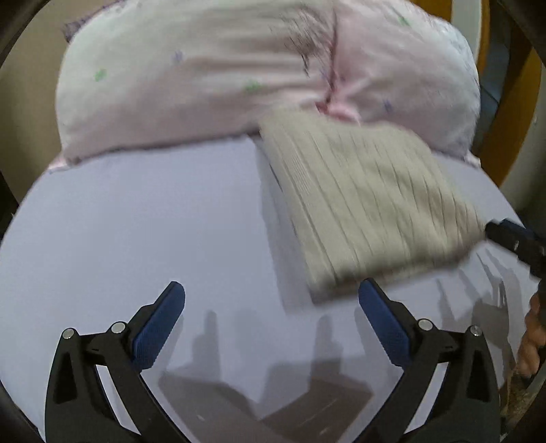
Prompt: At what distance from the camera does point (324, 91) appear? No need to be exact. Write numbers in words.
Response: Twelve inches.

Prompt: what is distance of point (149, 311) to the camera
No need to be exact. Write numbers in words.
Response: Three inches.

Prompt: Point (149, 311) from point (441, 305), distance? No need to be exact. Write numbers in words.
Response: Nine inches.

Prompt: depth of point (256, 364)
No need to be exact. Write numbers in words.
Response: Five inches.

